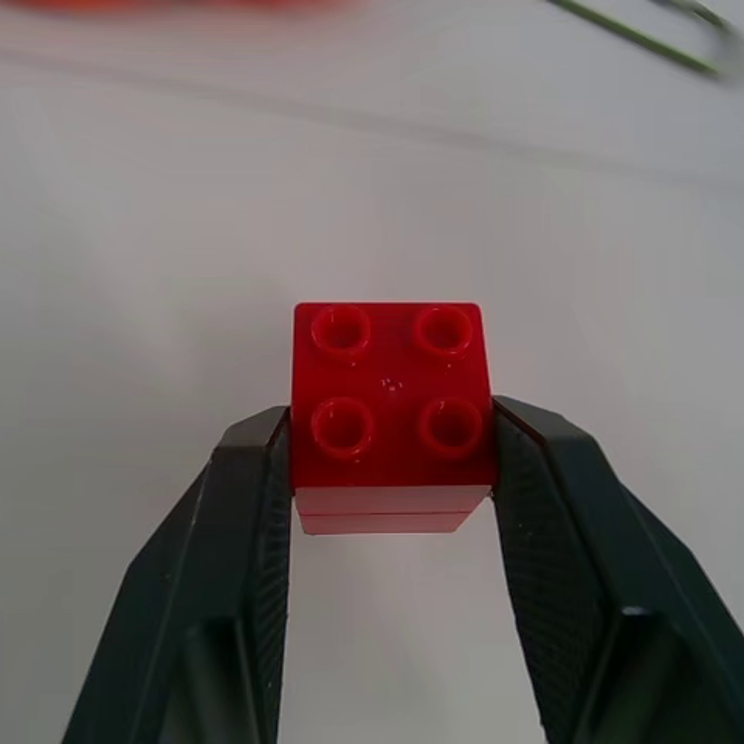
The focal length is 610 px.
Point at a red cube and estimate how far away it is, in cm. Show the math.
Location: (392, 419)
Edge pixels: (292, 418), (492, 418)
Apparent size = 492 - 292 = 200 px
Physical size ≈ 3.0 cm
Depth = focal length × physical size / apparent size = 610 × 3.0 / 200 = 9.2 cm
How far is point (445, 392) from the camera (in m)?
0.09
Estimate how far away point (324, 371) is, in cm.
9.3
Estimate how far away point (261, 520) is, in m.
0.07
